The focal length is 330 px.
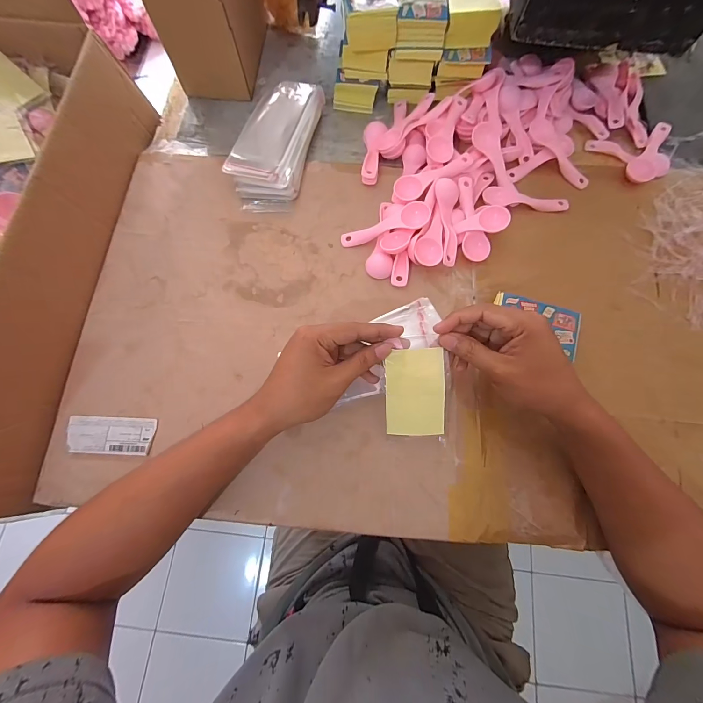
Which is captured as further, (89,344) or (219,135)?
(219,135)

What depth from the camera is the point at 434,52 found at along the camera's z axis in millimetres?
429

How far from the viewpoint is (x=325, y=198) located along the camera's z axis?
0.444m

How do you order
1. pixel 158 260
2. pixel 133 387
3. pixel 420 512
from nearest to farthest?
pixel 420 512, pixel 133 387, pixel 158 260

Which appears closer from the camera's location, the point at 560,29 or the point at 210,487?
the point at 210,487

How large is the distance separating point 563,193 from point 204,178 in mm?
495

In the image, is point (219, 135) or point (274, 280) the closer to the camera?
point (274, 280)

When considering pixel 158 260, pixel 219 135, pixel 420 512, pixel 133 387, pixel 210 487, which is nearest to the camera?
pixel 210 487

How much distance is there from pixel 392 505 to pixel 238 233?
38.2 cm

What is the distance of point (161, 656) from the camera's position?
1.078m

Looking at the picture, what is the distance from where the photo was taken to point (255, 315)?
39.9cm

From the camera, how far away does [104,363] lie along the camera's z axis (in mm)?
386

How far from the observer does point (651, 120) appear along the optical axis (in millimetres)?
487

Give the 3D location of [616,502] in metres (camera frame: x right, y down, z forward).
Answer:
(0.254, 0.145, 0.315)

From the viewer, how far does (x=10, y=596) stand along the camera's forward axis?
0.898 ft

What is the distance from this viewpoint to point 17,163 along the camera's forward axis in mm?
406

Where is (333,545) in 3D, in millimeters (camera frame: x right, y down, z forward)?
(-27, 289, 490)

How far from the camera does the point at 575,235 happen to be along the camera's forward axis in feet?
1.388

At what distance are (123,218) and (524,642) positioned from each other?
61.32 inches

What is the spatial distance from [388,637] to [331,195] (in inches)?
20.83

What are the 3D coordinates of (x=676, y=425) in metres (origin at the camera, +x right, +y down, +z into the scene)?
(0.367, 0.084, 0.371)

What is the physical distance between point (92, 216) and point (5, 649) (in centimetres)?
43.1
